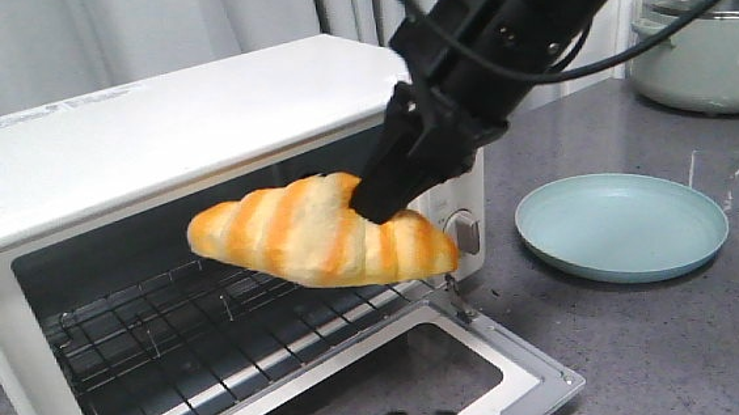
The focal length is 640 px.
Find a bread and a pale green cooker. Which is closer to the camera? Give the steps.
Bread: pixel (321, 231), depth ≈ 36.6 cm
Pale green cooker: pixel (727, 46), depth ≈ 82.7 cm
Depths: 36.6 < 82.7
Answer: bread
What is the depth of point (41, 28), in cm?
55.5
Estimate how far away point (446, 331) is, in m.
0.49
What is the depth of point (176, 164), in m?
0.36
